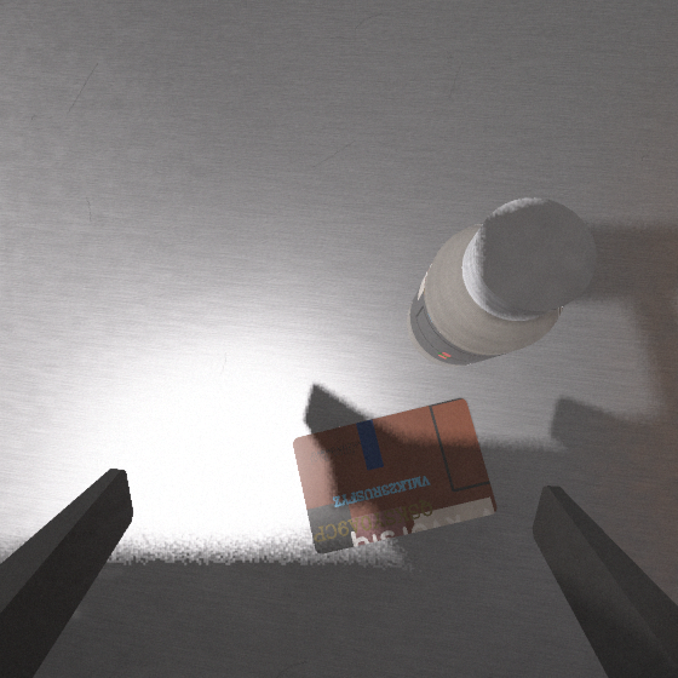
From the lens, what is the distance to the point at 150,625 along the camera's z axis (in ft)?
0.60

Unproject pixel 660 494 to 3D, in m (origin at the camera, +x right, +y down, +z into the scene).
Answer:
(0.145, 0.070, 0.178)

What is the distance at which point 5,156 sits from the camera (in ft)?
0.73

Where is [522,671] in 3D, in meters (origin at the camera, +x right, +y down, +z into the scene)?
(0.080, 0.144, 0.171)

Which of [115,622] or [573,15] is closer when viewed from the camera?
[115,622]

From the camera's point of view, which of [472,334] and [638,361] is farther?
[638,361]

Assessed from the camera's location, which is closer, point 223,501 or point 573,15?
point 223,501

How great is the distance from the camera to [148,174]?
0.22m

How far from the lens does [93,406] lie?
200 mm

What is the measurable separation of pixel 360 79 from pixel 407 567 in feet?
0.82

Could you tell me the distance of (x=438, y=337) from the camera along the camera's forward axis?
14.2cm

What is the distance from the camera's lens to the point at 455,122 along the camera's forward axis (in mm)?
210

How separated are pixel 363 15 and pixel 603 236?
17.9 centimetres

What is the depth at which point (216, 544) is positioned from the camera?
7.34 inches

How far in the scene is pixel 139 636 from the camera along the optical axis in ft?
0.60

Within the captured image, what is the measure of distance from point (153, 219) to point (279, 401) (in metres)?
0.12

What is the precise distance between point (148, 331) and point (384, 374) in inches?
4.85
